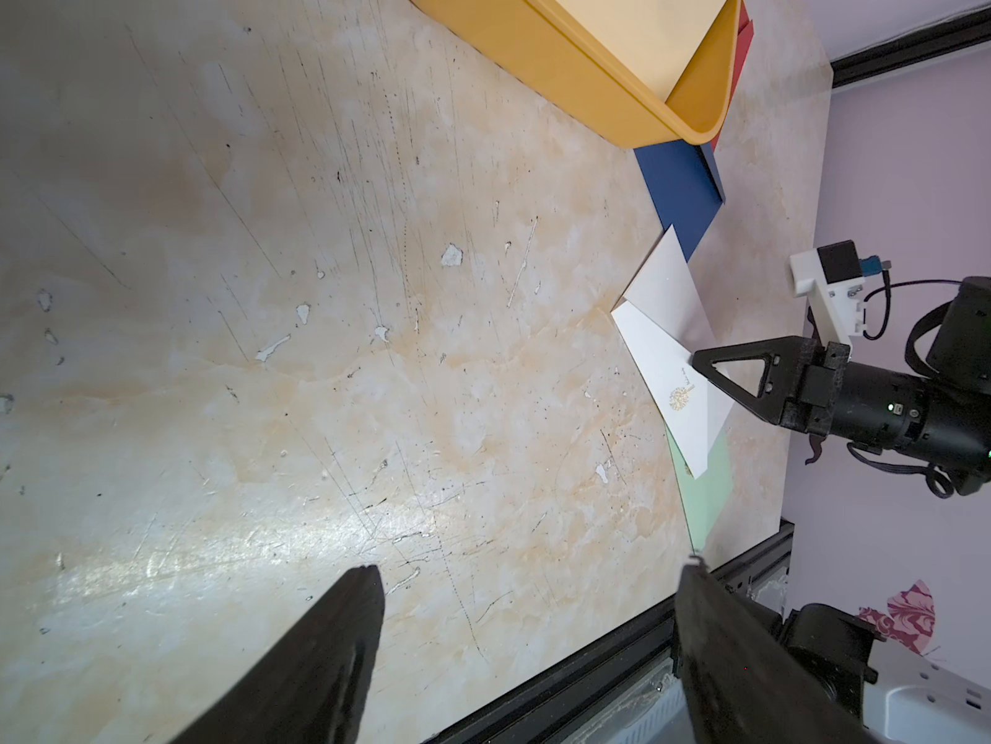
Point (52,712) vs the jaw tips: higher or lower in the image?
Lower.
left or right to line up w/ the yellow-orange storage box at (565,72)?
Right.
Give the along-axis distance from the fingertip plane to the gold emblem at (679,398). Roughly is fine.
11 in.
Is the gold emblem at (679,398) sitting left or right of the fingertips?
Right.
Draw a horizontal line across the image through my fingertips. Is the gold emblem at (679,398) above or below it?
Above.
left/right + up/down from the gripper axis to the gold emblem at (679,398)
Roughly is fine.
Right by 6 in, down by 5 in.
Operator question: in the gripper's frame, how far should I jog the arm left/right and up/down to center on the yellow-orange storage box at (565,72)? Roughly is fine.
Right by 1 in, up by 5 in.
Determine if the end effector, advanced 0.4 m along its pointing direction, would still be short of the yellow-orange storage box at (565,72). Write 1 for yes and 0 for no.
0
